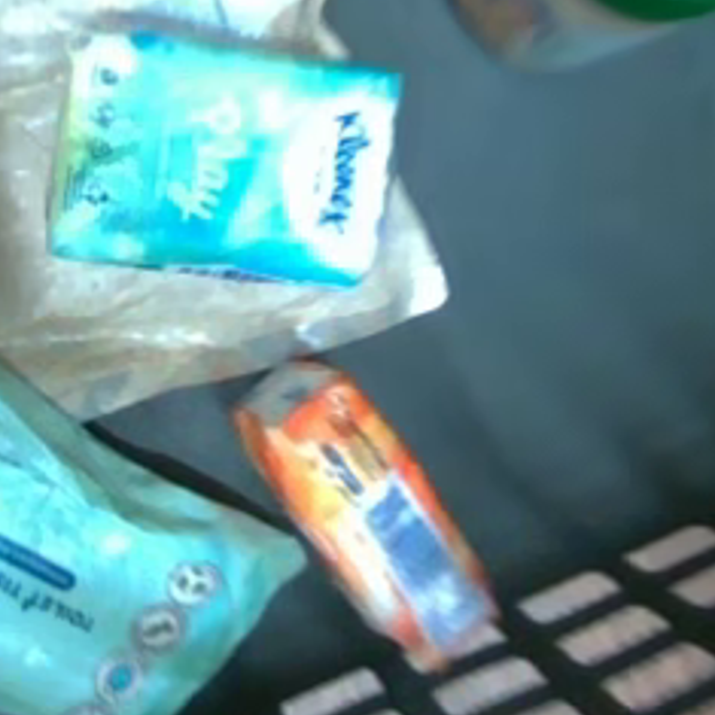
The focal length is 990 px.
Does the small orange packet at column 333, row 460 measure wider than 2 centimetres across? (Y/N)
Y
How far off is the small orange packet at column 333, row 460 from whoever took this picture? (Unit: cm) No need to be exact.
24 centimetres
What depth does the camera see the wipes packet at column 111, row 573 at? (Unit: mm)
243 millimetres
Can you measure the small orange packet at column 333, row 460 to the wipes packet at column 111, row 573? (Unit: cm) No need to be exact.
6 centimetres
